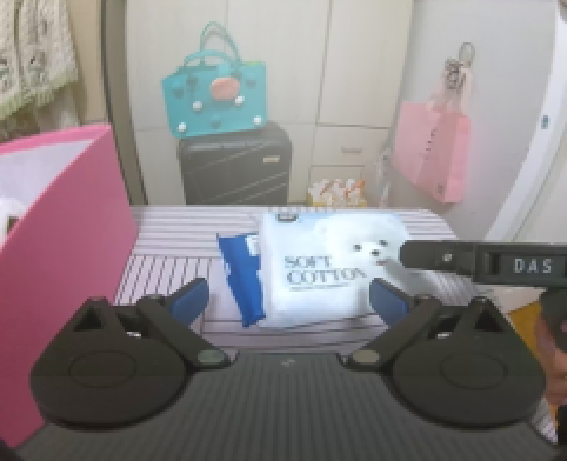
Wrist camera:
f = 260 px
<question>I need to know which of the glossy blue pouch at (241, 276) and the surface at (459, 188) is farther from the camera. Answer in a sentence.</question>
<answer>Of the glossy blue pouch at (241, 276) and the surface at (459, 188), the one farther from the camera is the surface at (459, 188).</answer>
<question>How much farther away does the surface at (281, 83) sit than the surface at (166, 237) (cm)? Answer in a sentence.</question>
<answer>The surface at (281, 83) sits deeper in the scene than the surface at (166, 237), by 62.7 cm.</answer>
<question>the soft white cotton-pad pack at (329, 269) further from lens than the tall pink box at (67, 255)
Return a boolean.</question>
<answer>true</answer>
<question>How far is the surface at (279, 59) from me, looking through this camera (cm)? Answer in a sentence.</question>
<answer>The distance between the camera and the surface at (279, 59) comes out to 80.0 cm.</answer>
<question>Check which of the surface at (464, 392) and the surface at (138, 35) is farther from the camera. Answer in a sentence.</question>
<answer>From the camera's viewpoint, the farther of the surface at (464, 392) and the surface at (138, 35) is the surface at (138, 35).</answer>
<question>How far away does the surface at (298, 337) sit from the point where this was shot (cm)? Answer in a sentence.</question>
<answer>Along the camera's viewing axis, the surface at (298, 337) is 17.0 cm out.</answer>
